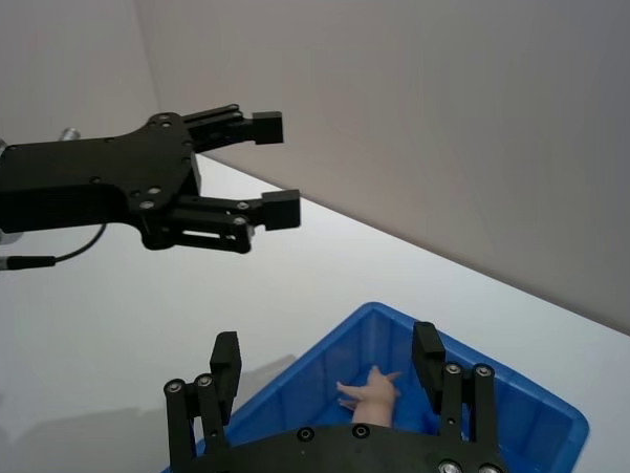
| camera proximity the spot at (560, 353) vs the spot at (329, 185) | The spot at (560, 353) |
| depth at the spot at (277, 55) | 58.6 centimeters |
| the spot at (73, 58) depth from viewpoint | 71.1 centimeters |
| the spot at (343, 241) z distance from camera | 56.4 centimeters |
| direct distance the spot at (343, 241)–the spot at (560, 353) | 28.1 centimeters |
| the spot at (564, 213) depth value | 41.1 centimeters |
| Euclidean the spot at (564, 213)–the spot at (277, 55) | 42.2 centimeters |
